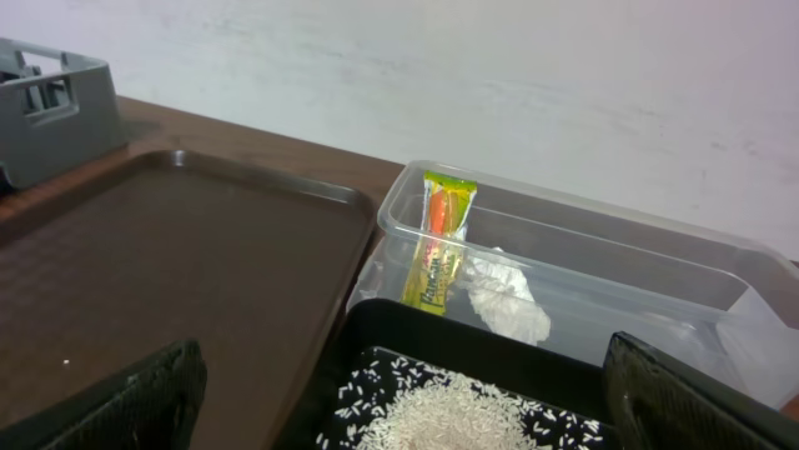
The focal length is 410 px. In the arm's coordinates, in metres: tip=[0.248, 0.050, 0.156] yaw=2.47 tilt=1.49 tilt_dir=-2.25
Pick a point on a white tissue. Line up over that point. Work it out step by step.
White tissue: pixel (503, 301)
Spot straight below the gripper: below the picture
Error right in the picture ≈ 0.103 m
Error up in the picture ≈ 0.190 m
Picture right, in the arm's axes = (cos(yaw), sin(yaw)) = (cos(2.47), sin(2.47)) = (-0.783, 0.622)
Picture up, in the arm's axes = (-sin(yaw), cos(yaw)) = (-0.622, -0.783)
Move = error right × picture right + error up × picture up = 0.103 × (-0.783, 0.622) + 0.190 × (-0.622, -0.783) = (-0.199, -0.085) m
Goal = tip + move = (0.248, 0.050) + (-0.199, -0.085) = (0.049, -0.035) m
Distance to move = √((-0.199)² + (-0.085)²) = 0.216 m
Already lined up (within 0.02 m)? 0.216 ≥ 0.02, so no
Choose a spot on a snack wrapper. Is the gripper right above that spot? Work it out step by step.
Snack wrapper: pixel (451, 191)
Spot straight below the gripper: below the picture
Error right in the picture ≈ 0.054 m
Error up in the picture ≈ 0.254 m
Picture right, in the arm's axes = (cos(yaw), sin(yaw)) = (cos(2.47), sin(2.47)) = (-0.783, 0.622)
Picture up, in the arm's axes = (-sin(yaw), cos(yaw)) = (-0.622, -0.783)
Move = error right × picture right + error up × picture up = 0.054 × (-0.783, 0.622) + 0.254 × (-0.622, -0.783) = (-0.200, -0.165) m
Goal = tip + move = (0.248, 0.050) + (-0.200, -0.165) = (0.048, -0.115) m
Distance to move = √((-0.200)² + (-0.165)²) = 0.259 m
Lined up (within 0.02 m)? 0.259 ≥ 0.02, so no
